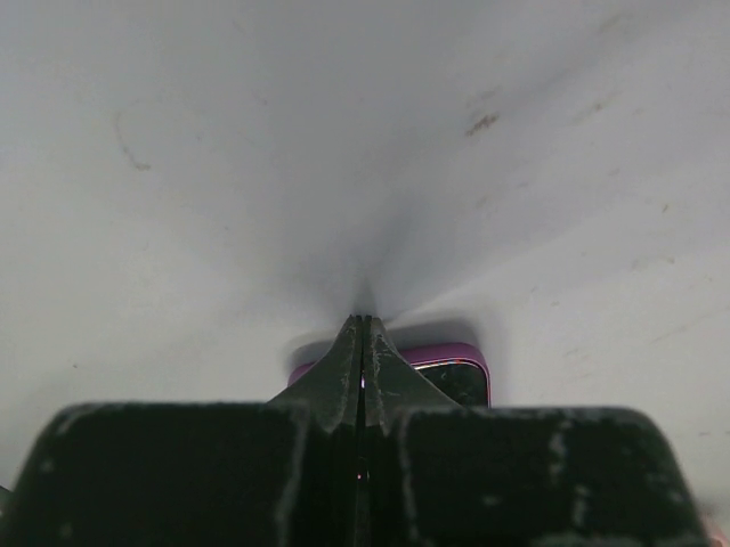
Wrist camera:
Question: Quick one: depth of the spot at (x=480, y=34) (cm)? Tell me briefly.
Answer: The camera sees the spot at (x=480, y=34) at a depth of 10.8 centimeters.

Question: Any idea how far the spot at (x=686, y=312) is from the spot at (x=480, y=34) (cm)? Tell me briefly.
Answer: distance from the spot at (x=686, y=312) to the spot at (x=480, y=34) is roughly 11.9 centimeters

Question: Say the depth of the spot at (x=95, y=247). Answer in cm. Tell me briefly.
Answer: The spot at (x=95, y=247) appears at a camera distance of 13.2 centimeters.

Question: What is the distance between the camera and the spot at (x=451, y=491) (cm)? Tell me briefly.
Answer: Looking through the camera, the spot at (x=451, y=491) is about 3.1 centimeters away.

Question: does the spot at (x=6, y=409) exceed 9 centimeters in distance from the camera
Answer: Yes

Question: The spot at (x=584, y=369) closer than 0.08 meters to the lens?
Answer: No

